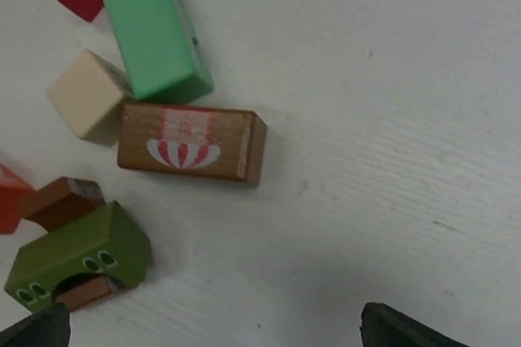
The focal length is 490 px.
Operator: Turning the image 90 degrees clockwise, in which half would the brown block located at 169,139 land, bottom or top?
Robot: top
Operator: Should the camera pan left to bring the green block located at 153,27 to the centre of the shot?
Robot: yes
